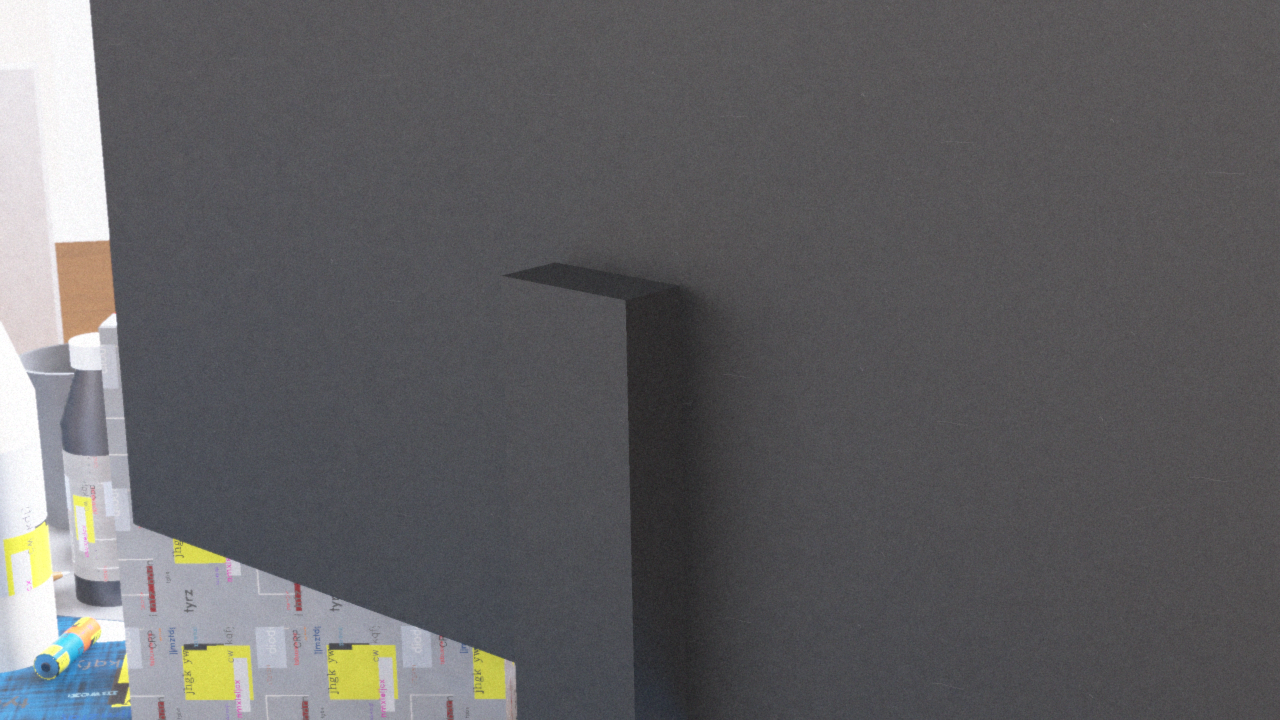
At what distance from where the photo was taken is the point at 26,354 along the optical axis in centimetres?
133.1

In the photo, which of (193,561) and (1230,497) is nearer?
(1230,497)

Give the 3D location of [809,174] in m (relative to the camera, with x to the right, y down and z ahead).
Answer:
(0.050, -0.054, 0.642)

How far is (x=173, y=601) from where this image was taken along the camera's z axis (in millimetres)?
990

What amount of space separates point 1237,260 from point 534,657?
0.937 ft

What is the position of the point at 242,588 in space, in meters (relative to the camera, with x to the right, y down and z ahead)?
(-0.179, 0.103, 0.987)

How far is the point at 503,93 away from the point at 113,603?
1.886 feet

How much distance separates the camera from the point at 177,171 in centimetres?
85.9

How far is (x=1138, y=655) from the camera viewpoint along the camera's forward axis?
0.60m

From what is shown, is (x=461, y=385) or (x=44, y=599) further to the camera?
(x=44, y=599)

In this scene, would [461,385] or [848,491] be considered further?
[461,385]

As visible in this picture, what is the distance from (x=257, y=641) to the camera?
993 millimetres

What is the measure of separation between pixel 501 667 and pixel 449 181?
314mm

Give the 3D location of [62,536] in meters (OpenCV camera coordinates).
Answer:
(-0.346, 0.106, 1.310)

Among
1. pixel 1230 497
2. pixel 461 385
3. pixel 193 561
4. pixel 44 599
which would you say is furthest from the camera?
pixel 44 599

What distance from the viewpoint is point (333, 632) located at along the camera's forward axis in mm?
991

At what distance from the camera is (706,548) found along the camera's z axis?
27.67 inches

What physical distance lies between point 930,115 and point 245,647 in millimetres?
506

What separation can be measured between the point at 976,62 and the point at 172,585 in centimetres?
52.9

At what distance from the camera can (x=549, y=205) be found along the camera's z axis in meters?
0.72

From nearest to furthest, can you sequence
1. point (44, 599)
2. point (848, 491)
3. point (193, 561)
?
point (848, 491), point (193, 561), point (44, 599)

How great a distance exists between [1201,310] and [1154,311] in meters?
0.01

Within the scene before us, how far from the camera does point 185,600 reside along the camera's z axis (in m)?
0.99
